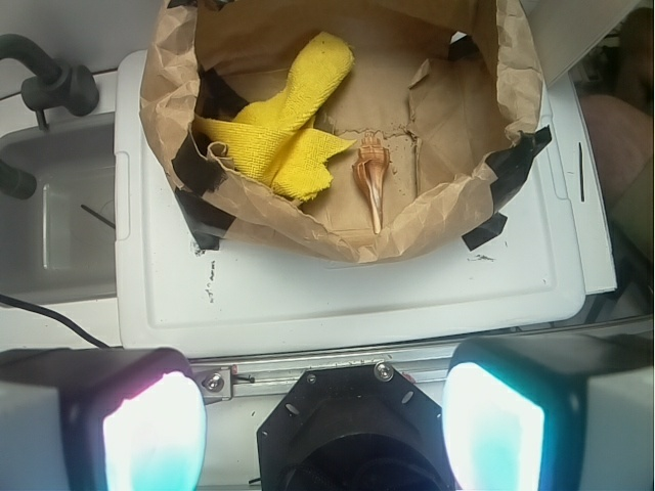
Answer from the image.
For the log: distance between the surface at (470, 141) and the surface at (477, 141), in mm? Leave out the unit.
6
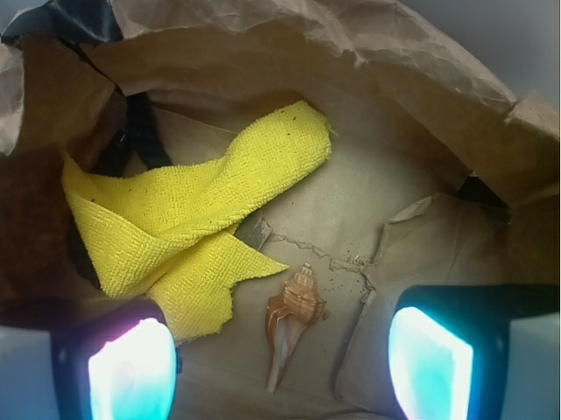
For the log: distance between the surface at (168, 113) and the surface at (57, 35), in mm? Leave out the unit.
95
